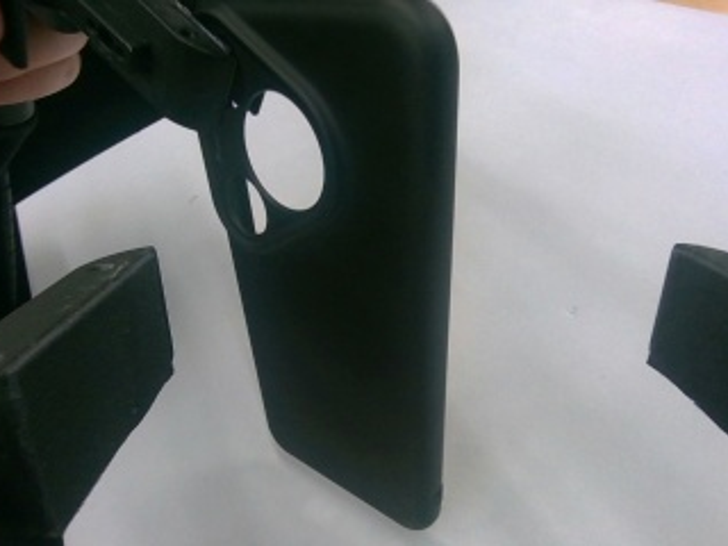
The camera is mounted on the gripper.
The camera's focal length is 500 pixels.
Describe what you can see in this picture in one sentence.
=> A black phone case with a camera cutout is held upright over a white surface, with dark gripper jaws on either side and part of a hand at the upper left.
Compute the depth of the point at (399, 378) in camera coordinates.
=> Around 5.4 in.
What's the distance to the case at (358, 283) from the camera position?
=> I'd estimate 5.0 in.
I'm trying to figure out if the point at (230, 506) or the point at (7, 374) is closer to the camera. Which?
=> The point at (7, 374) is closest.
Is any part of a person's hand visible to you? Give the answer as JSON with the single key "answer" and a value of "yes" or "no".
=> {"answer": "yes"}
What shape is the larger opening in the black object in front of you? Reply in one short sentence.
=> The larger opening is a rounded oval.
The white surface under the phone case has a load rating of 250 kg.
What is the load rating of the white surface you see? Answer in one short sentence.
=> Its load rating is 250 kg.
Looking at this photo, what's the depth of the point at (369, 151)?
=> 4.1 in, roughly.
